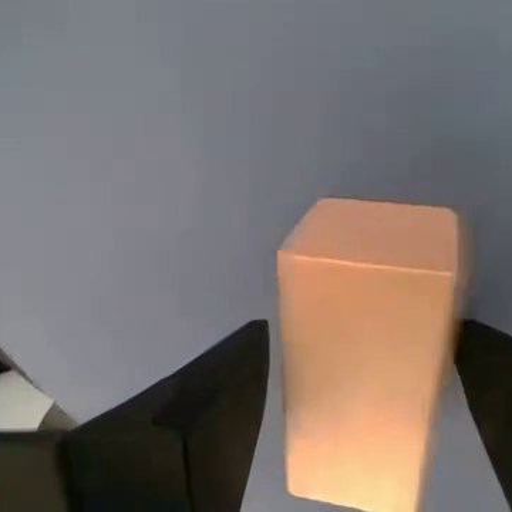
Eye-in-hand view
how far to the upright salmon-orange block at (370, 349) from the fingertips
About 0.8 inches from the upright salmon-orange block at (370, 349).
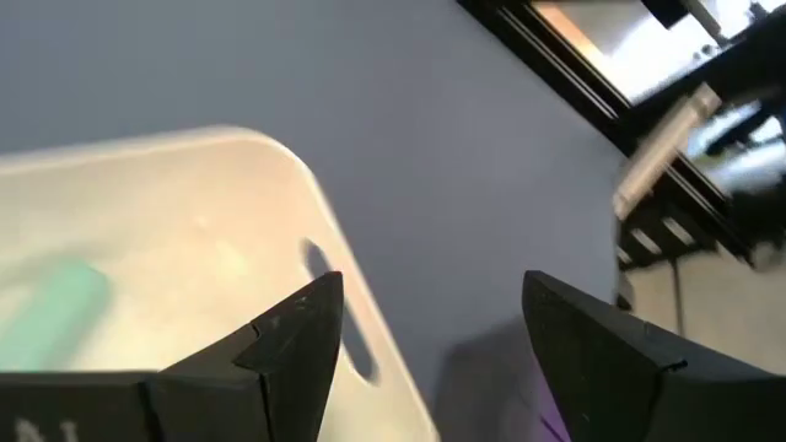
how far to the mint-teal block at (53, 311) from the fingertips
About 4.9 inches from the mint-teal block at (53, 311).
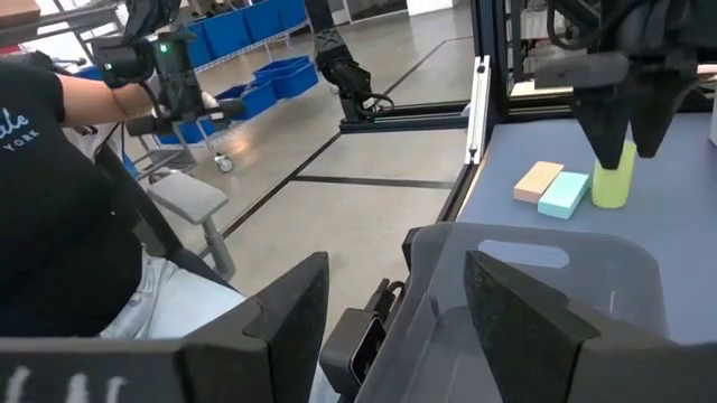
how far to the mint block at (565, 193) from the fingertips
About 12.2 inches from the mint block at (565, 193).
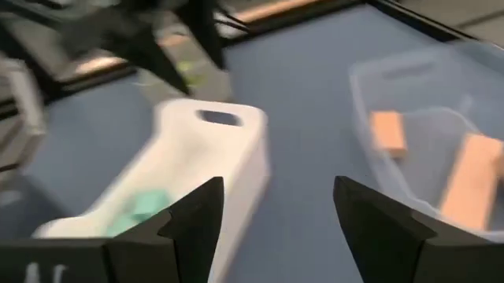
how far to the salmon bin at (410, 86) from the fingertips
About 10.4 inches from the salmon bin at (410, 86).
